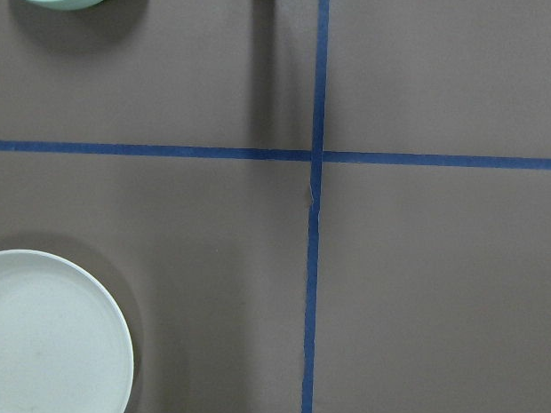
> What's the distance to the bare cream plate @ <53, 337> from the camera position? Report lengths in centimetres.
I'd say 38.9 cm.
> Report the point-to-point distance between the bare cream plate @ <53, 337> and the surface at <90, 388>. Report lengths in centimetres.
The distance is about 5.9 cm.
> Straight-line distance, the surface at <2, 265> to the surface at <483, 314>? Report lengths in centimetres.
About 44.0 cm.
> Give me the direct distance from the surface at <102, 405> to the surface at <93, 274>. Report lengths in centimetres.
About 12.1 cm.
> Please tell me the depth of the surface at <229, 305> as seen from the camera. Report lengths in centimetres.
It's roughly 38.3 cm from the lens.
> What's the z-distance of the surface at <102, 405> from the camera? Report lengths in centimetres.
Close to 38.3 cm.
> Say how far the surface at <277, 241> is from the surface at <229, 305>. Report lengths in centimetres.
I get 7.5 cm.
> Can you tell how far the surface at <2, 265> is from the camera? Report lengths in centimetres.
It's roughly 37.5 cm from the lens.
